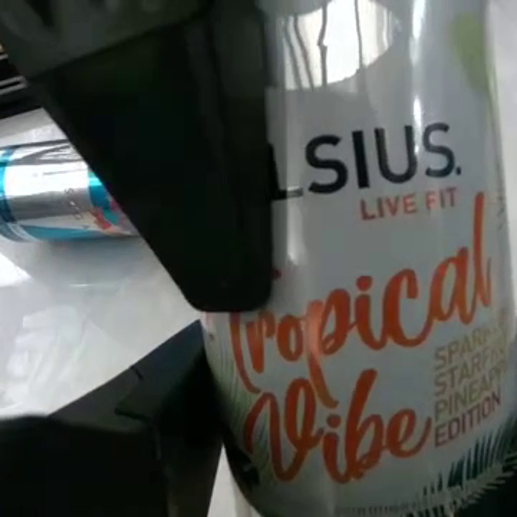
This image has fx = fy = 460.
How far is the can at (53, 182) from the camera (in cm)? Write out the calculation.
True size ≈ 4.9 cm
Endpoints: (51, 141), (57, 238)
Size in the image = √((57 − 51)² + (238 − 141)²) = 97 px
Distance = focal length × true size ÷ size in the image = 460 × 4.9 ÷ 97 = 23.2 cm
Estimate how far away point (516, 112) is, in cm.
25.7
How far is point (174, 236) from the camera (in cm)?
6.0
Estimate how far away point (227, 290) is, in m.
0.06
